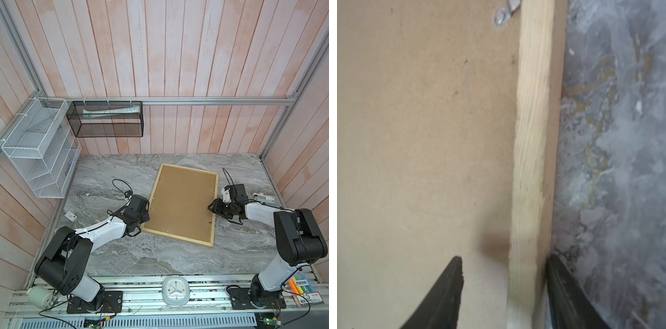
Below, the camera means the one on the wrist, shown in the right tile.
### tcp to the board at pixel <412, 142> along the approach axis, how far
Roughly 58 millimetres.

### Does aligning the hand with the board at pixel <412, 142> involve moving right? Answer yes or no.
No.

